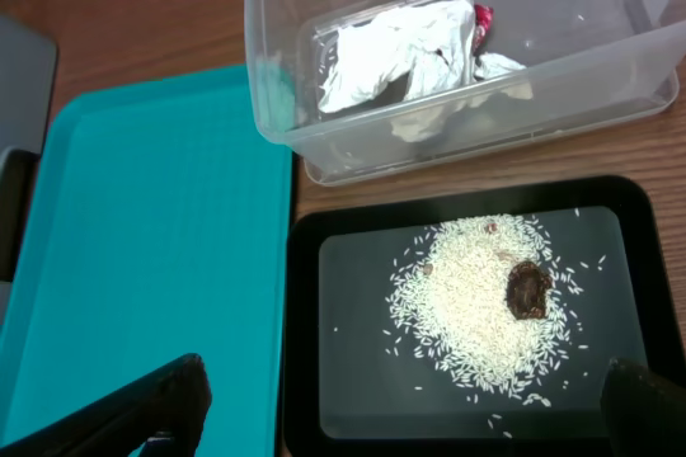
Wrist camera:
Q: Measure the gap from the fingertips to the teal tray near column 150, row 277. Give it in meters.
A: I'd put it at 0.394 m.
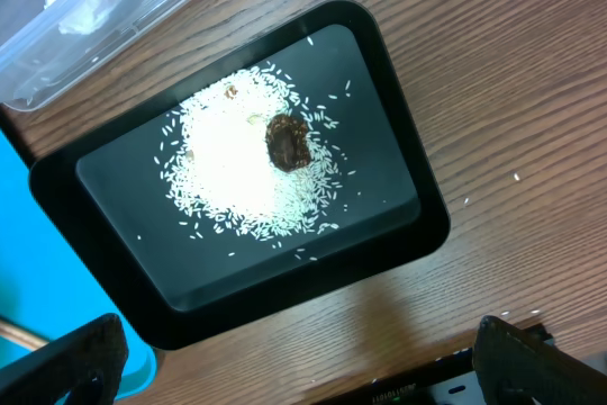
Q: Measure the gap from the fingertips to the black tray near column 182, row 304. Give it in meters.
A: I'd put it at 0.281 m.
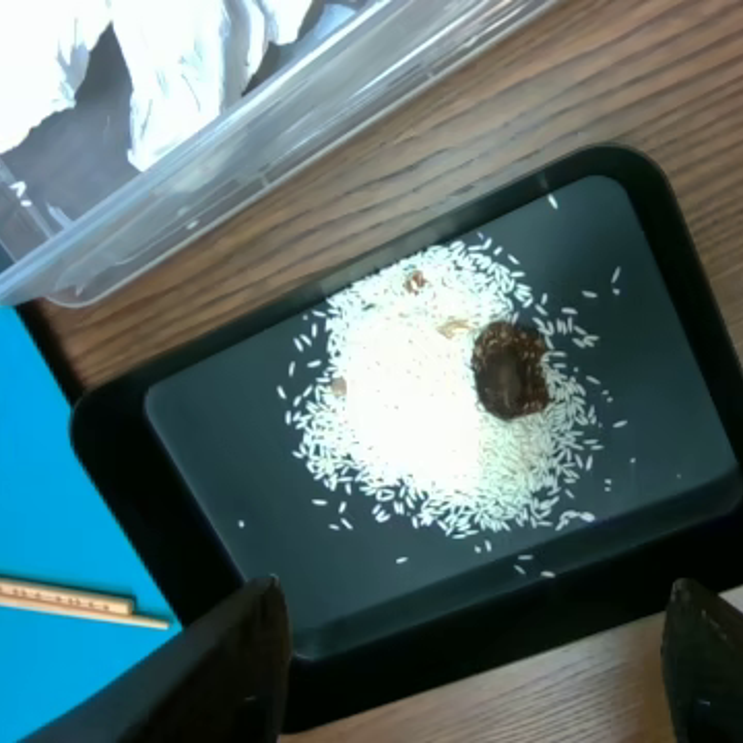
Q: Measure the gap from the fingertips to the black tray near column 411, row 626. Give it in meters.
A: I'd put it at 0.267 m.
